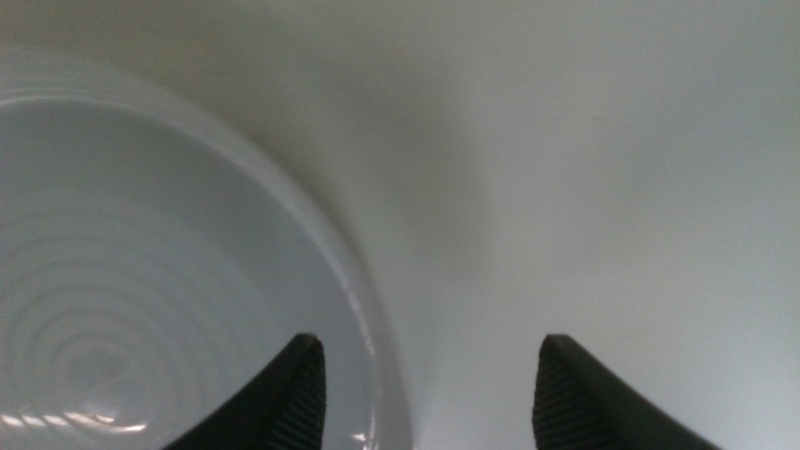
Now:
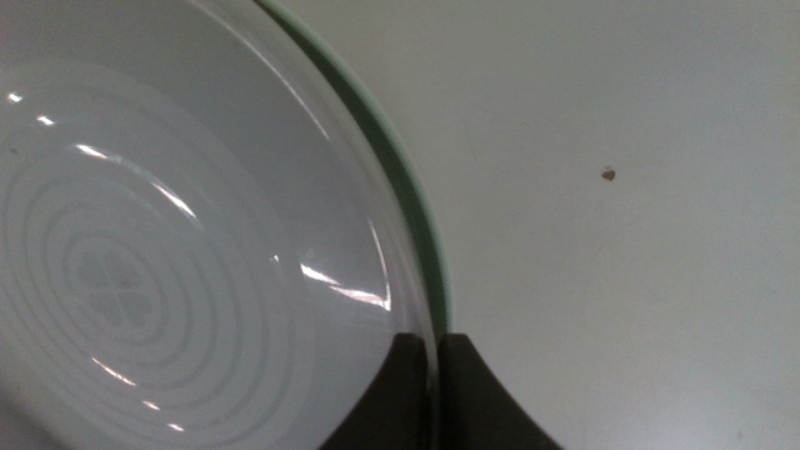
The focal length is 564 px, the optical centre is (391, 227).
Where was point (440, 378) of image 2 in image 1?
on the gripper
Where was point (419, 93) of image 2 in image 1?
out of view
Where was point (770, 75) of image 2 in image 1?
out of view
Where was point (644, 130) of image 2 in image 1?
out of view
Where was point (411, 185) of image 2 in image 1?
out of view
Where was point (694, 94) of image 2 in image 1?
out of view
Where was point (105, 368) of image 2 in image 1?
out of view
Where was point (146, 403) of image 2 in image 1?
out of view
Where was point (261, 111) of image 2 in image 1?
out of view
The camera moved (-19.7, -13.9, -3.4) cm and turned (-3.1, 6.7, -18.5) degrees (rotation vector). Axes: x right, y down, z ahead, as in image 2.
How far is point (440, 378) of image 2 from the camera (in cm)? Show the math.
Match in image 1: it moves with the camera, so can't triangulate
Depth by eye ≈ 10.3 cm
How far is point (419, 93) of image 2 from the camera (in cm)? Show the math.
Match in image 1: out of view, so can't triangulate
Depth by eye ≈ 12.6 cm
